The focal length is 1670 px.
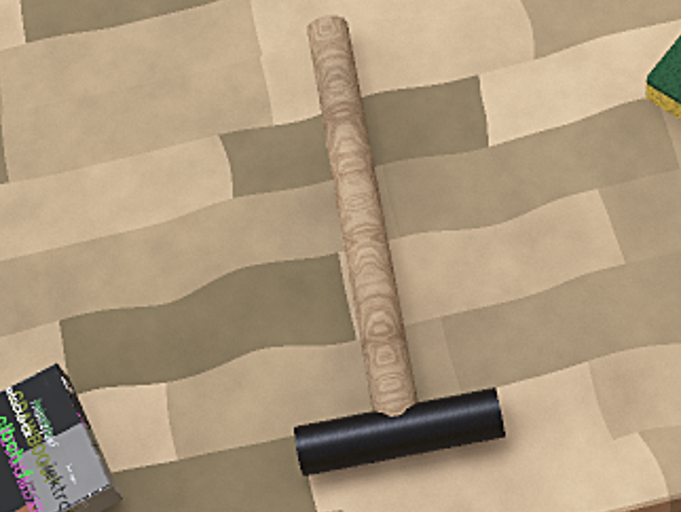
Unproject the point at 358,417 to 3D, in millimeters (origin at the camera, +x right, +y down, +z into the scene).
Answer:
(10, 86, 897)

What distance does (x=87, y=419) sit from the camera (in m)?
0.941

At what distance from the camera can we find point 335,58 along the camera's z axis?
986 millimetres

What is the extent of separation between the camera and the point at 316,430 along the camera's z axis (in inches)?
35.26

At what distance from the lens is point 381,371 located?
904 millimetres

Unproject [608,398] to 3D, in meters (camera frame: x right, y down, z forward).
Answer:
(0.145, 0.077, 0.907)

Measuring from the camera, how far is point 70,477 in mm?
901

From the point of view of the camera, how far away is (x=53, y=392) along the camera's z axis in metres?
0.922

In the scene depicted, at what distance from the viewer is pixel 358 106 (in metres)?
0.977

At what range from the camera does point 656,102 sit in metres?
0.969

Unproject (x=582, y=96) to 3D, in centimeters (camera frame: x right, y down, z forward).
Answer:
(14.4, -9.5, 98.3)

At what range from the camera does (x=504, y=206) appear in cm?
96.1
